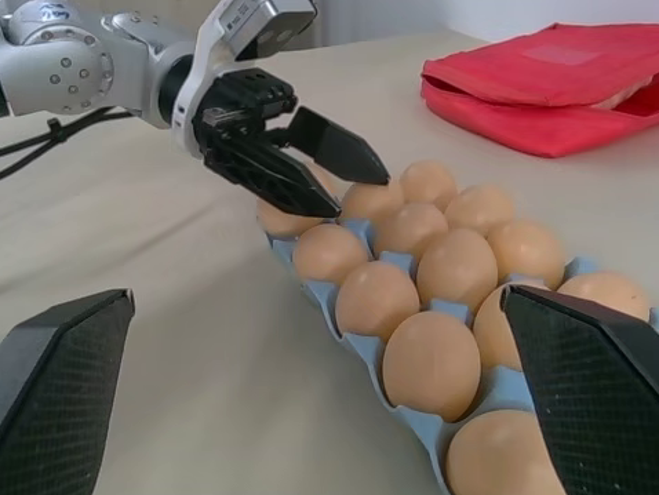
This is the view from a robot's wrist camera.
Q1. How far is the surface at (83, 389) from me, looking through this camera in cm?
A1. 7.5cm

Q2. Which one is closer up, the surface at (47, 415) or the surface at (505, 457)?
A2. The surface at (47, 415)

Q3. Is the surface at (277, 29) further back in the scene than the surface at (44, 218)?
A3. No

